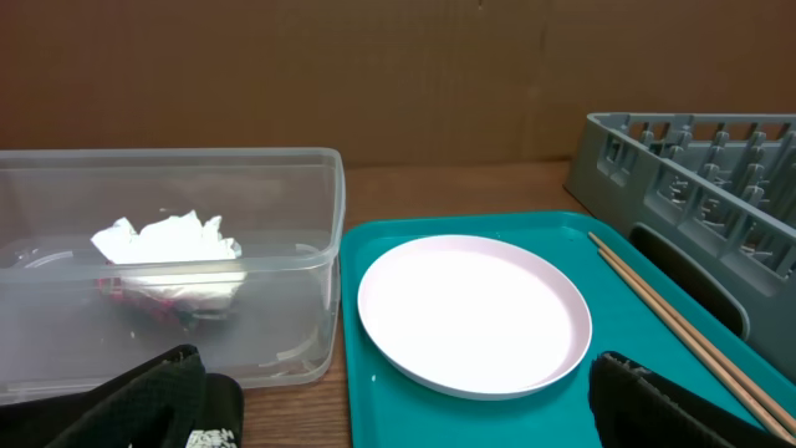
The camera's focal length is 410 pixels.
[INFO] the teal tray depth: 263mm
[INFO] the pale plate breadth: 181mm
